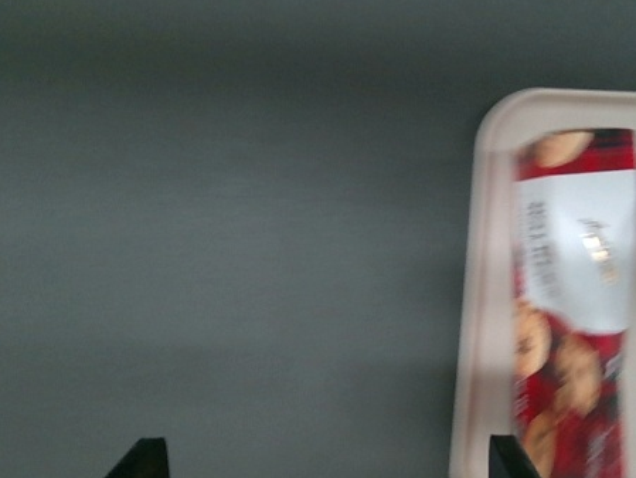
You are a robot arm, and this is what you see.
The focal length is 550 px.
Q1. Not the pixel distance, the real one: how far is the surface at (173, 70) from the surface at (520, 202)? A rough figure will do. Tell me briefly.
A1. roughly 23 cm

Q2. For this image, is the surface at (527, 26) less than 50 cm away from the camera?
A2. yes

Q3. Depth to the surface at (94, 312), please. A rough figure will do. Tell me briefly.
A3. 38 cm, roughly.

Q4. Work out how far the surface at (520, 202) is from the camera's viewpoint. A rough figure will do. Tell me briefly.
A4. Maybe 28 cm.

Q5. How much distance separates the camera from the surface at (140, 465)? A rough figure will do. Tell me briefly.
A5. 13 cm, roughly.

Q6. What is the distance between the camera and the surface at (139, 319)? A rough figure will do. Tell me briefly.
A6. 38 cm or so.

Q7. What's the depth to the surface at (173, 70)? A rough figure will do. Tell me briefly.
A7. Estimated at 36 cm.

